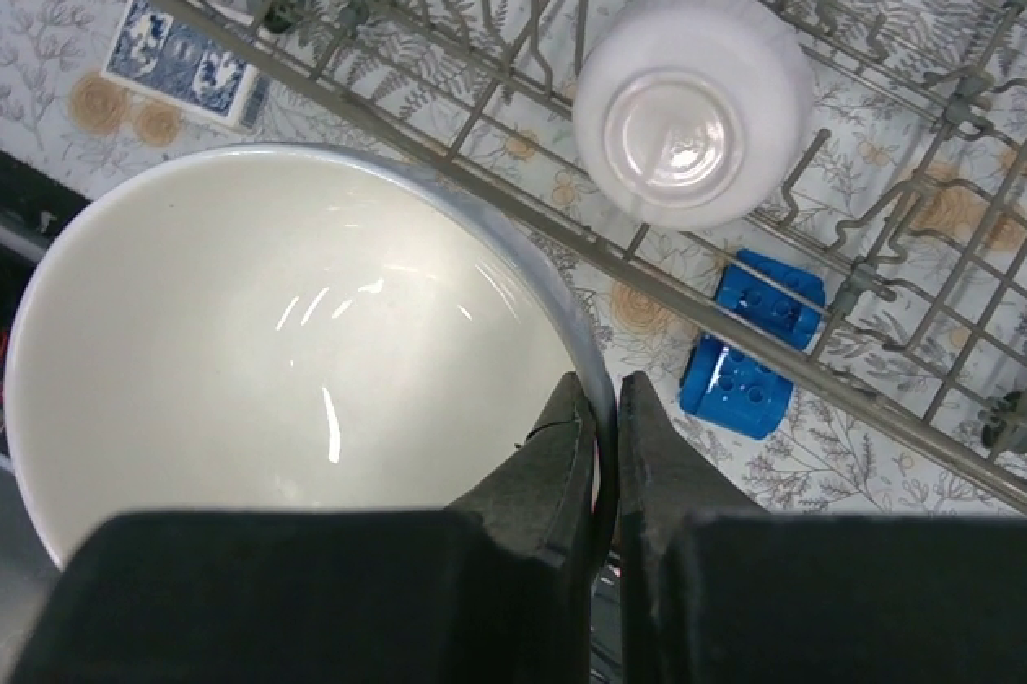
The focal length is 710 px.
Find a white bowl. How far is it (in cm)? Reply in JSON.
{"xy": [301, 334], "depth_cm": 17.0}
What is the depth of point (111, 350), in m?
0.146
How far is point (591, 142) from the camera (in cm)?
30.7
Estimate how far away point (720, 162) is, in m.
0.293
